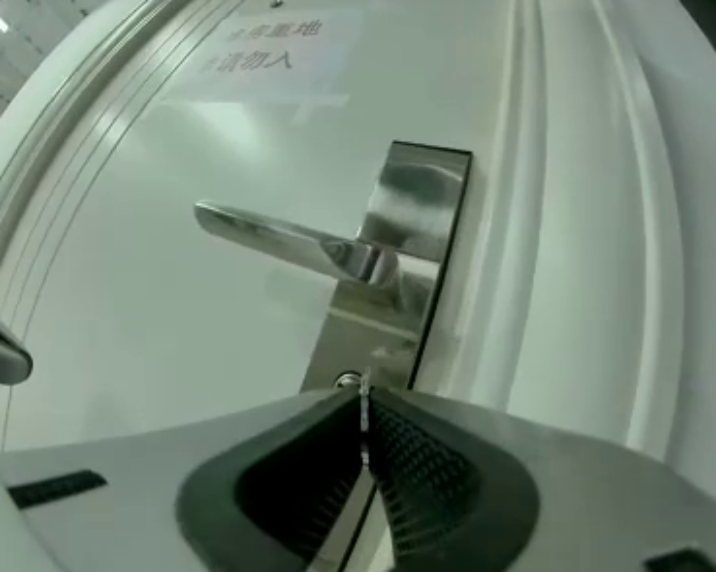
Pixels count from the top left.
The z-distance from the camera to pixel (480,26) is 10.8 inches.
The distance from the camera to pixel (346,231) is 9.1 inches.
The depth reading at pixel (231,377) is 8.6 inches.
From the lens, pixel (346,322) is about 8.0 inches away.
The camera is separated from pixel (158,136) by 13.1 inches.
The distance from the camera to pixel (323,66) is 11.8 inches.
